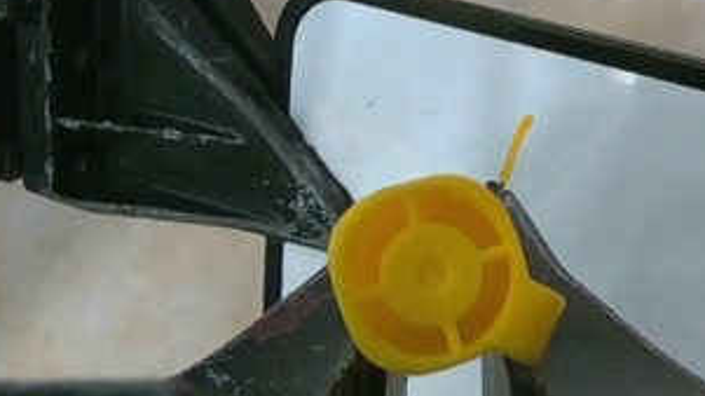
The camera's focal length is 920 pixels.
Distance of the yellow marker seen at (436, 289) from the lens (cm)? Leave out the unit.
8.2
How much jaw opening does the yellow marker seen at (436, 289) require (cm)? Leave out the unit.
1.7
